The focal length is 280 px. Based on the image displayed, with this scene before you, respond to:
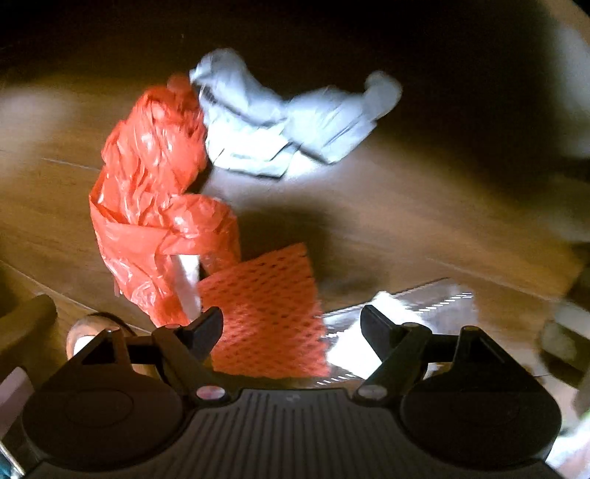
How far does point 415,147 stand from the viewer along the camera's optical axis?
0.197 m

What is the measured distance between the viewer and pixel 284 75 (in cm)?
17.6

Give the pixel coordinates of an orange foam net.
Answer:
(261, 313)

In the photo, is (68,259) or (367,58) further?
(68,259)

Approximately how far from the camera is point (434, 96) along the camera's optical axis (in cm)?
18.3

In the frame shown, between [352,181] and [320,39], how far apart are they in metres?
0.117

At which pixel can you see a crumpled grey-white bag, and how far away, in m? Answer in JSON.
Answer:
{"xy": [288, 122], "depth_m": 0.159}

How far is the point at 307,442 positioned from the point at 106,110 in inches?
10.03

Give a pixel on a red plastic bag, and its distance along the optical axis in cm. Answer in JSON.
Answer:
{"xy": [155, 192], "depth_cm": 15.4}

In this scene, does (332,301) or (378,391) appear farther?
(332,301)

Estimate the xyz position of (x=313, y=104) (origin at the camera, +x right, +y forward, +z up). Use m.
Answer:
(0.013, 0.154, 0.086)

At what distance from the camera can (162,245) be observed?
0.157 m

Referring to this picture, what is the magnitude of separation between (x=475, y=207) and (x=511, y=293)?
135 mm

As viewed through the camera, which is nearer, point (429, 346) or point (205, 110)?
point (429, 346)

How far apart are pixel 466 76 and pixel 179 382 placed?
0.289 m

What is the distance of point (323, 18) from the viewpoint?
0.527ft

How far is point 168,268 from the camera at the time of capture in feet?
0.560

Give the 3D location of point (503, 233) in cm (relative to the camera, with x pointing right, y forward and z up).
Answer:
(21.9, 22.4, 1.2)

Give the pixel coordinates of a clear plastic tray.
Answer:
[416, 306]

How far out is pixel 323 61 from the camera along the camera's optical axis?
174mm

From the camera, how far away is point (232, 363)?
0.186 meters
